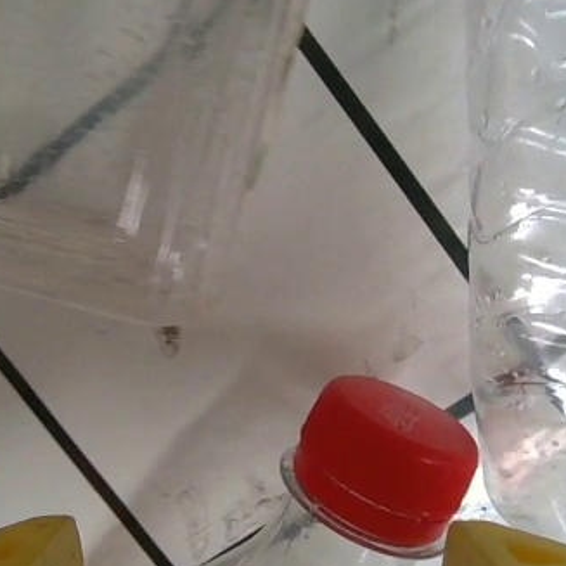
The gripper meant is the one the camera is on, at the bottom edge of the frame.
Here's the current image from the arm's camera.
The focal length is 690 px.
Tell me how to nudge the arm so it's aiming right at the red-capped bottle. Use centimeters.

1.9 cm to the right / 0.3 cm up

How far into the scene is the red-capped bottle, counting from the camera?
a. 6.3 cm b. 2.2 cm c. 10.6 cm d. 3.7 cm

c.

